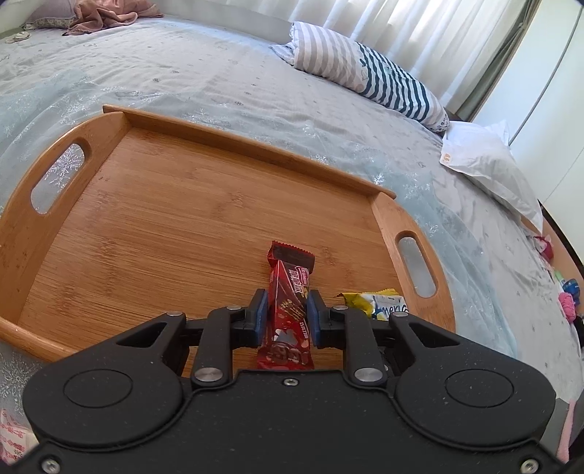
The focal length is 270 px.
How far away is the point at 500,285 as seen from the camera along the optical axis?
0.38 metres

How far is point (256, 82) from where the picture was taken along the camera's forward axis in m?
0.55

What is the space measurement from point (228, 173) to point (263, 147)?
5.7cm

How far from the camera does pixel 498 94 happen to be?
115.0 centimetres

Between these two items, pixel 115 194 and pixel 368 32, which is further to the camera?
pixel 368 32

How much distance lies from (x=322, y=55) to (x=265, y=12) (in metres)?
0.59

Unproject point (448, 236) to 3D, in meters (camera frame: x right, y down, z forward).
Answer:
(0.228, 0.011, 0.348)

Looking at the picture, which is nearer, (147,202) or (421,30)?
(147,202)

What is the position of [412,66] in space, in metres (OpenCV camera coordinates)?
(0.733, -0.983, 1.311)

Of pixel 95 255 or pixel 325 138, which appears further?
pixel 325 138

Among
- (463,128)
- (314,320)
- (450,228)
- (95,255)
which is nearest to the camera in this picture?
(314,320)

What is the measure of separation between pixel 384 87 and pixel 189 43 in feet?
2.67

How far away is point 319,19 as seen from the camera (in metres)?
1.14

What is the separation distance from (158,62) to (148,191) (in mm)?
425

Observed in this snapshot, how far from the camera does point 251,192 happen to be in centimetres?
25.2

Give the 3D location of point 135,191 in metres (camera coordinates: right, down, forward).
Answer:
(-0.125, -0.031, 0.193)

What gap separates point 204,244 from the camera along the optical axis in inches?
7.49

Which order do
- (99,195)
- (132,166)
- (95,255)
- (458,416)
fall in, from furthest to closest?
1. (132,166)
2. (99,195)
3. (95,255)
4. (458,416)

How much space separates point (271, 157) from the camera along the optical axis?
0.965 feet

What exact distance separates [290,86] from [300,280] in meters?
0.60

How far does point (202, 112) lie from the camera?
332 millimetres

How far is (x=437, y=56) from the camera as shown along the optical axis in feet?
4.06

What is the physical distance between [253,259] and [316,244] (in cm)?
6.6
